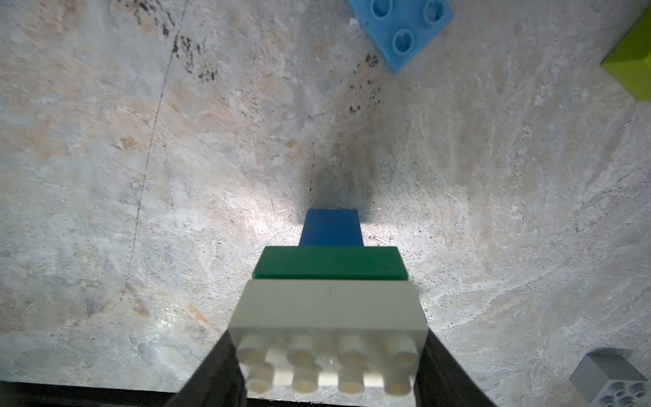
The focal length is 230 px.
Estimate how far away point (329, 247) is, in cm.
10.5
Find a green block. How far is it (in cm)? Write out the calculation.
Location: (285, 262)
Edge pixels: (258, 262), (403, 263)
Size in the image = sqrt((403 - 258)**2 + (263 - 262)**2) = 145 px
Actual size ~ 6.2 cm
Depth = focal length * actual size / size in the image = 230 * 6.2 / 145 = 9.8 cm
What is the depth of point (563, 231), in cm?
14.9
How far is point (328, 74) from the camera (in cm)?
11.7
